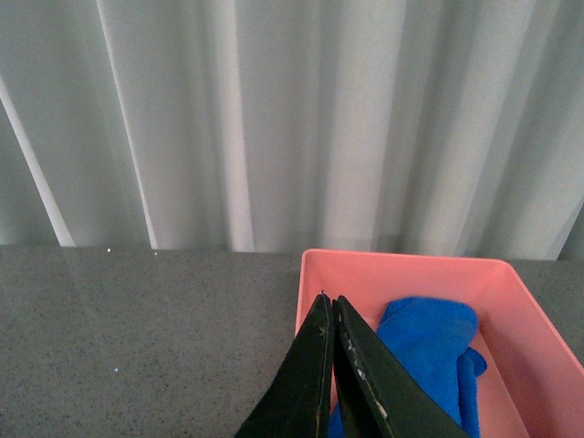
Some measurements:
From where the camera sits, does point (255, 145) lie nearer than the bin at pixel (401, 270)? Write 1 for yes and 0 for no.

0

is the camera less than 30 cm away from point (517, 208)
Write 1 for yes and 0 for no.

0

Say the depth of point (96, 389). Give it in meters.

About 0.40 m.

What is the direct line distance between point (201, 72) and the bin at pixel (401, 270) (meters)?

About 0.38 m.

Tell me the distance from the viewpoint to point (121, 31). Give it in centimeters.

About 44 cm.

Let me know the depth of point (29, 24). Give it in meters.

About 0.46 m.

